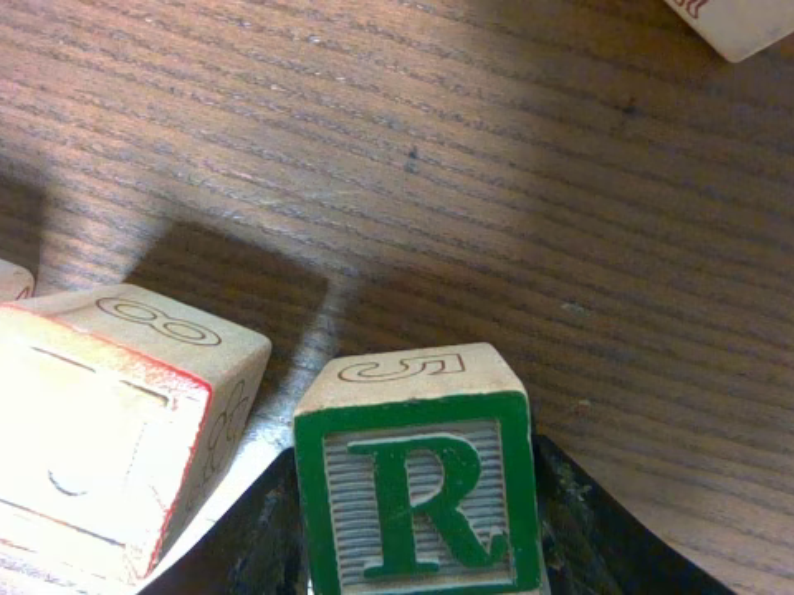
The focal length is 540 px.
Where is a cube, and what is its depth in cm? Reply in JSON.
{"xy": [110, 394], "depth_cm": 6.7}
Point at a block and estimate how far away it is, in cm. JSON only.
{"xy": [412, 428], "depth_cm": 6.7}
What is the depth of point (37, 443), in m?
0.068
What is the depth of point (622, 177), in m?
0.093
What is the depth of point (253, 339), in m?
0.092
